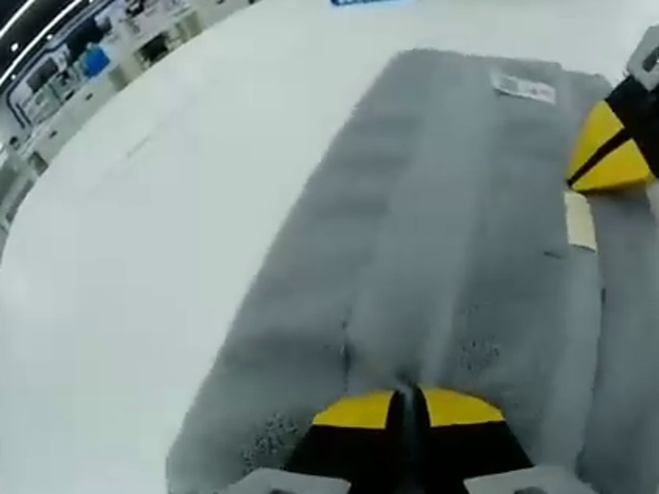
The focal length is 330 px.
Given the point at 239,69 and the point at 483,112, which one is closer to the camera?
the point at 483,112

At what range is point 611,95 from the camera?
106mm

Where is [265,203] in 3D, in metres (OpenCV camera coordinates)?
(-0.044, -0.029, 0.220)

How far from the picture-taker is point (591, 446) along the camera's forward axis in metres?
0.079

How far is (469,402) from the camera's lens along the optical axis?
3.38 inches

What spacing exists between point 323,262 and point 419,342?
61 millimetres

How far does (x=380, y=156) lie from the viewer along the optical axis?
0.632 feet

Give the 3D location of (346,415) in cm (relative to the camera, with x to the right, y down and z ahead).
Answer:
(0.3, 5.0, 9.0)

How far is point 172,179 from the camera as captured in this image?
0.958 ft

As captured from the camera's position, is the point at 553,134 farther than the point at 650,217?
Yes

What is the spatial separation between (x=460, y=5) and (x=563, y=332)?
471mm

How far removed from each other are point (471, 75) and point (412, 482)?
0.886 feet

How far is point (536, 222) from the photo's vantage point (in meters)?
0.135

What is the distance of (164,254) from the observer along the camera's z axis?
23.2 cm

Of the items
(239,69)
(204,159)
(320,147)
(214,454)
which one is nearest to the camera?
(214,454)

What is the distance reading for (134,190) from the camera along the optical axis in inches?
12.42

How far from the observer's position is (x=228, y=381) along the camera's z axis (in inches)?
5.24

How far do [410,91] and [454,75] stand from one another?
4.2 cm

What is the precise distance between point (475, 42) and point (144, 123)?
1.579 feet

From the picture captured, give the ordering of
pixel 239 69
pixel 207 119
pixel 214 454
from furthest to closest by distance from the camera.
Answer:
pixel 239 69 > pixel 207 119 > pixel 214 454

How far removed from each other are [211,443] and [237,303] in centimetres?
8.6

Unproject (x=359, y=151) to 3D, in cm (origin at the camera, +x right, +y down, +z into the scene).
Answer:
(1.7, -5.9, 20.1)
